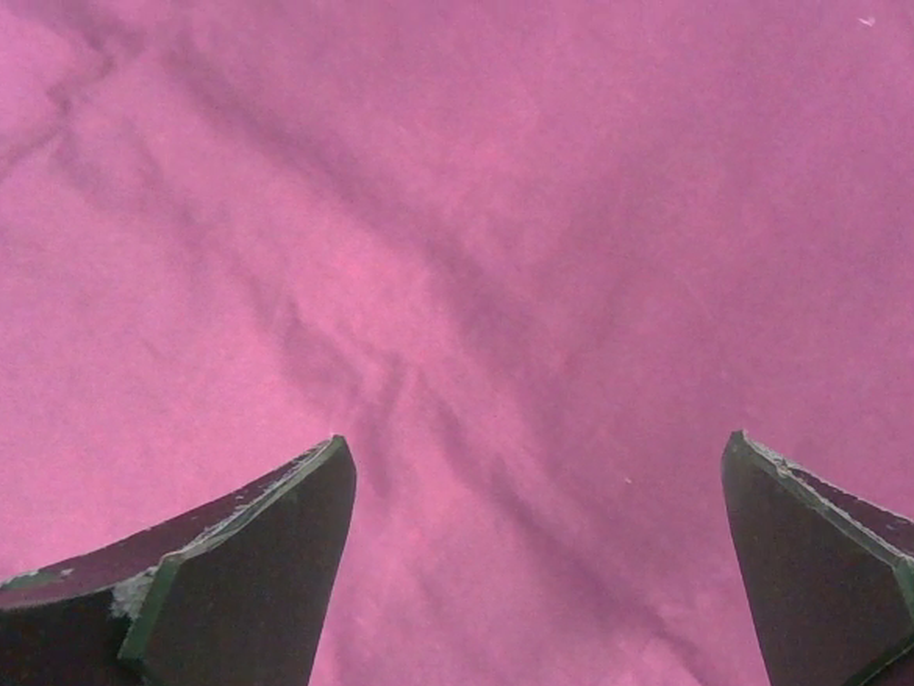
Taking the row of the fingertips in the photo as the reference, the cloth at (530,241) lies above it.
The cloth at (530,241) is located 5.6 inches from the end effector's fingertips.
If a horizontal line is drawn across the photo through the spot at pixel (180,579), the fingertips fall above it.
